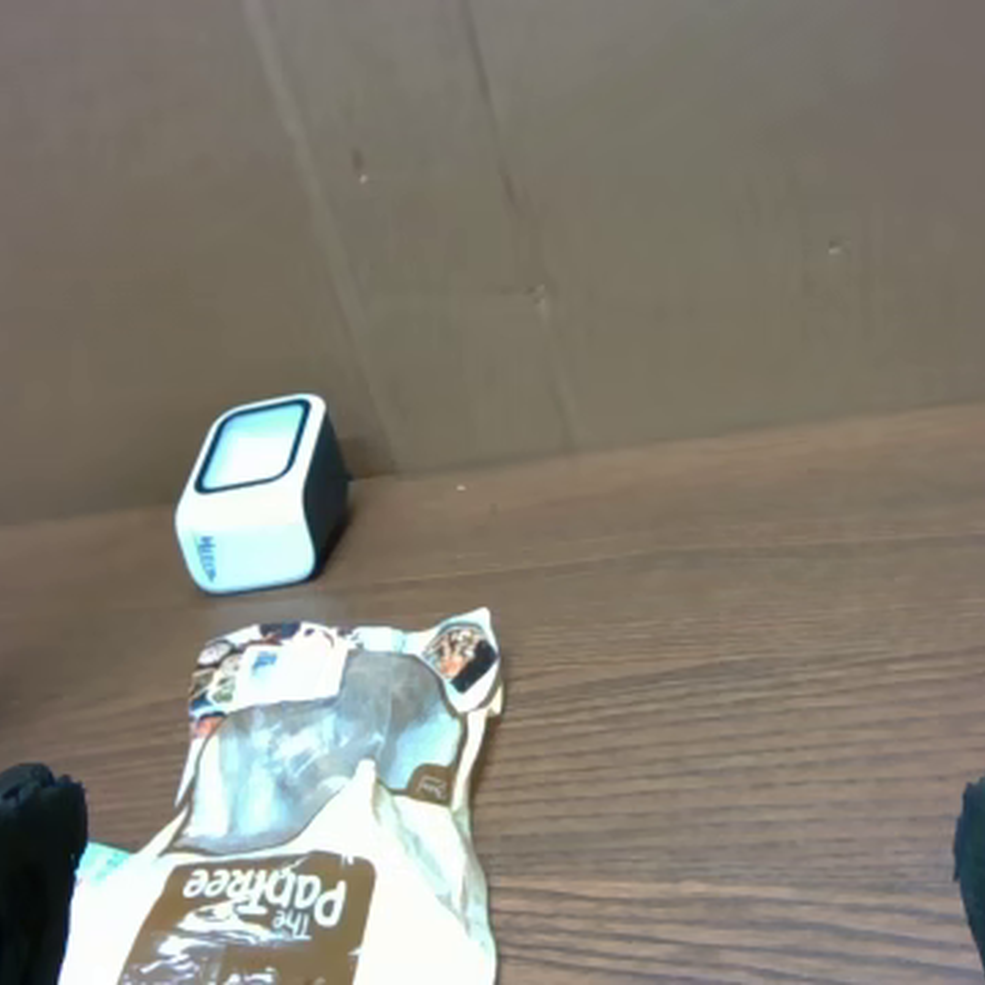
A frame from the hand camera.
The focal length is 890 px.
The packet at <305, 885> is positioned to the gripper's left.
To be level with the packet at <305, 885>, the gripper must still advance 0.135 m.
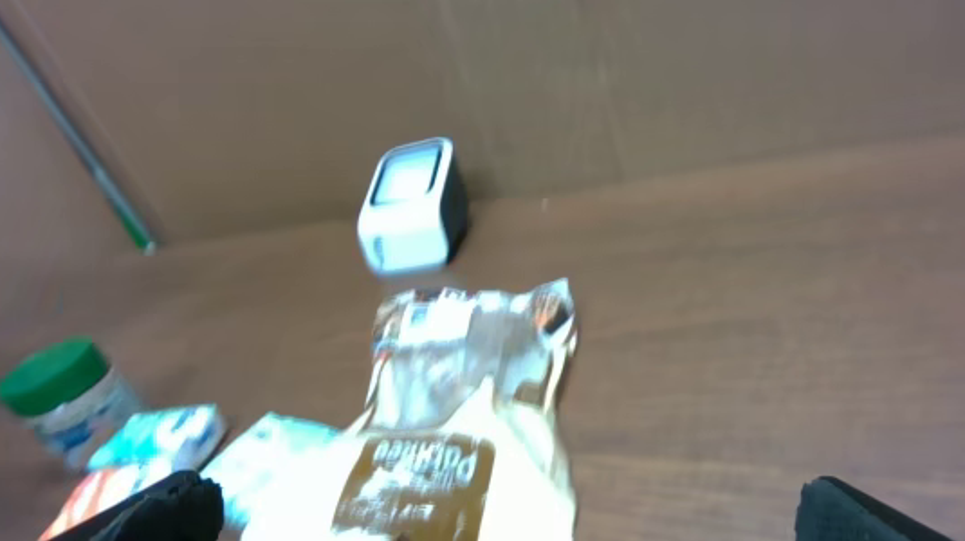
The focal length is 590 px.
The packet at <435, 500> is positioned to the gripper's left.
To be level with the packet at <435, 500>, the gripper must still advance 0.138 m.
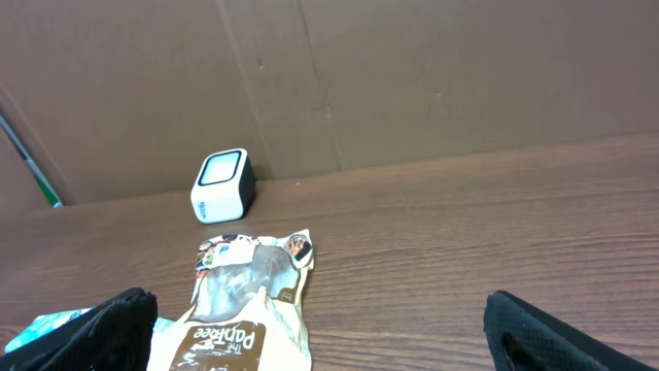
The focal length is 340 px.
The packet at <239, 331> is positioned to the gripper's left.
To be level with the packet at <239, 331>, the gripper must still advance 0.137 m.
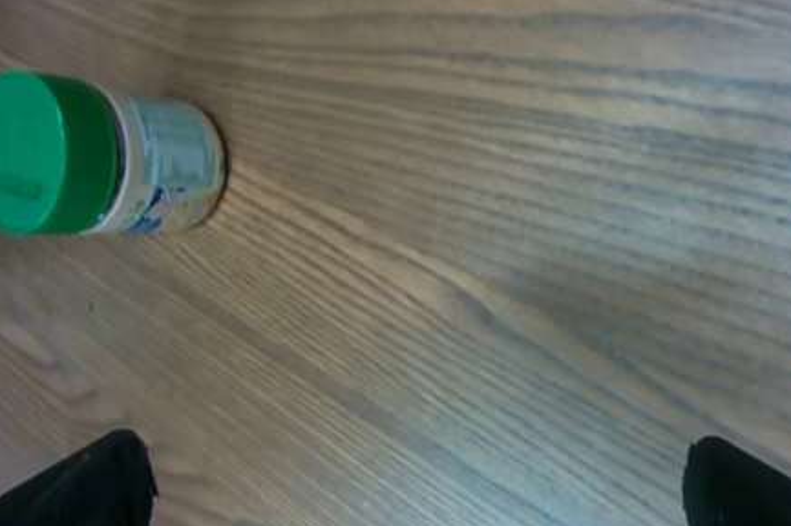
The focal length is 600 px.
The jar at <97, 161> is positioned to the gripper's left.
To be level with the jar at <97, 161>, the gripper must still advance 0.153 m.
